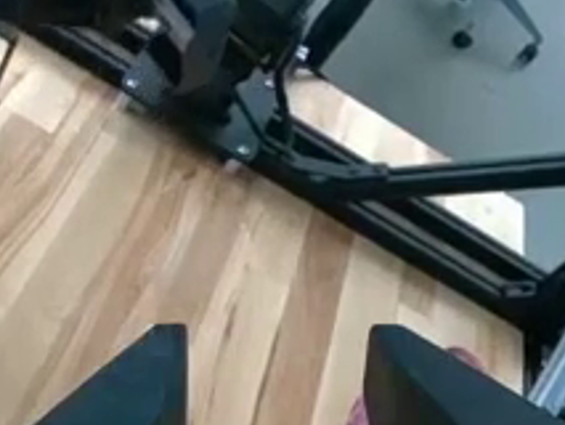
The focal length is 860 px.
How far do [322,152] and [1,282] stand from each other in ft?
1.12

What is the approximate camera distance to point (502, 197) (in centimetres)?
93.7

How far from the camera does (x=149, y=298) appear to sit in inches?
23.74

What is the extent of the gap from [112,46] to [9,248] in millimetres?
236

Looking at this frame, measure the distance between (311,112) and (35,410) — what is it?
437mm

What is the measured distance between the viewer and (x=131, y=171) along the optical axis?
674mm

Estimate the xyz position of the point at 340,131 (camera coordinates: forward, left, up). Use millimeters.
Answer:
(848, -55, 79)

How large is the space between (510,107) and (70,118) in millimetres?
2614

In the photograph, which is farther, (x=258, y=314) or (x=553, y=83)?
(x=553, y=83)

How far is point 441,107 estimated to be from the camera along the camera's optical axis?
2.85 m

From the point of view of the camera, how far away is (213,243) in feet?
2.20

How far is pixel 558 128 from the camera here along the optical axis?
10.417 ft

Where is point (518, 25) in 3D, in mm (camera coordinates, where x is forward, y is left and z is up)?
(3598, -957, 765)

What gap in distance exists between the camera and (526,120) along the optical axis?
10.168ft

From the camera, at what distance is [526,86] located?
10.741 ft

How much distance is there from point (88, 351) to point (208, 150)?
0.796 ft

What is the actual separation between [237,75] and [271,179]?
98 mm

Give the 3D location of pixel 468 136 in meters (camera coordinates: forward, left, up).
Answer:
(2.814, -0.589, 0.242)

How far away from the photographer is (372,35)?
2907 mm
